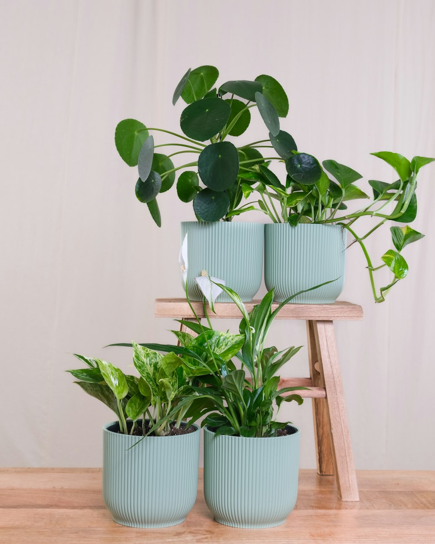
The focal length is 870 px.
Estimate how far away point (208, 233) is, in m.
1.461
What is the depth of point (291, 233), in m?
1.469
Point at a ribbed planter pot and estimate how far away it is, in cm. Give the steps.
Position in the image: (149, 478)
Edge pixels: (102, 478), (197, 476)
Size in pixels = sqrt((197 - 102)**2 + (478 - 476)**2) = 95 px
Real size ~ 14.1 cm
Depth = focal length * real size / size in pixels = 870 * 14.1 / 95 = 129.1 cm
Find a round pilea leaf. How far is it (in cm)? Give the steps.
Position in the image: (204, 118)
Edge pixels: (182, 130), (229, 105)
Size in pixels = sqrt((229 - 182)**2 + (130 - 105)**2) = 53 px
Real size ~ 8.2 cm
Depth = focal length * real size / size in pixels = 870 * 8.2 / 53 = 134.6 cm
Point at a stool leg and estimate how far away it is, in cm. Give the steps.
Position in the image: (336, 411)
Edge pixels: (323, 321), (349, 498)
Size in pixels = sqrt((349 - 323)**2 + (498 - 321)**2) = 179 px
Real size ~ 30.3 cm
Depth = focal length * real size / size in pixels = 870 * 30.3 / 179 = 147.3 cm
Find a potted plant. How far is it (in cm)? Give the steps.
Position in the image: (209, 173)
Edge pixels: (204, 65), (221, 299)
Size in pixels = sqrt((221 - 204)**2 + (299 - 65)**2) = 235 px
Real size ~ 39.1 cm
Depth = focal length * real size / size in pixels = 870 * 39.1 / 235 = 144.8 cm
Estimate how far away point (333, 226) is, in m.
1.475
